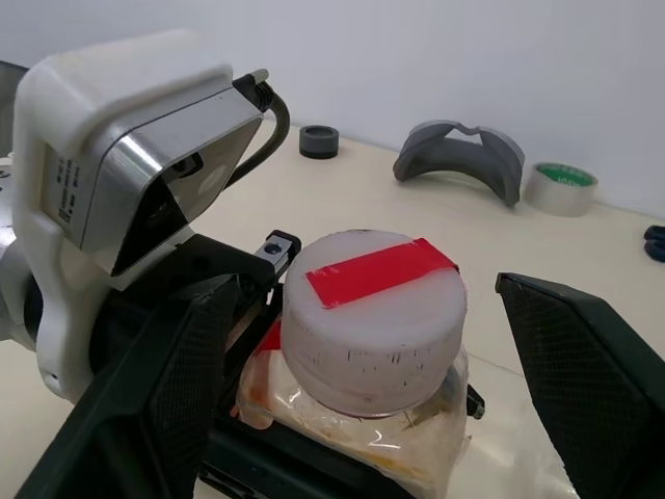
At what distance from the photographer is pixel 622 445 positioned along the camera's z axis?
61 mm

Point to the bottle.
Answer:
(358,399)

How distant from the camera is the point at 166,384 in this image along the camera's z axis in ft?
0.20

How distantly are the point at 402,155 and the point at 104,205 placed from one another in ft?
1.71

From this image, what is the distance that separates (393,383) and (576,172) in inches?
24.16

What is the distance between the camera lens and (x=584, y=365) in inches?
2.71

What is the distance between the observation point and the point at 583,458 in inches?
2.72

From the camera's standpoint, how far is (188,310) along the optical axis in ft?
0.24

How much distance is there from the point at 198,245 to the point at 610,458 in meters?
0.13

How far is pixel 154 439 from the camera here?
0.190ft

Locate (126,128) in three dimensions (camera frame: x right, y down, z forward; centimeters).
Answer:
(-3.9, -2.3, 7.9)

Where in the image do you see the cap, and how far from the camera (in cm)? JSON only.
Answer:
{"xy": [374, 313], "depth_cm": 8.9}

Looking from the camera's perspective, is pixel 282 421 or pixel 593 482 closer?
pixel 593 482

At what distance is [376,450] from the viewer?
0.10 metres

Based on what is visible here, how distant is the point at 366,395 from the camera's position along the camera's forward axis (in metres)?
0.09

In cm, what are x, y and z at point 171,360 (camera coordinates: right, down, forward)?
(-2.4, 1.7, 6.3)

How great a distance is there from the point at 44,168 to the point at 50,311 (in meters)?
0.05

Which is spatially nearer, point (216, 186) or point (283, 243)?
point (216, 186)
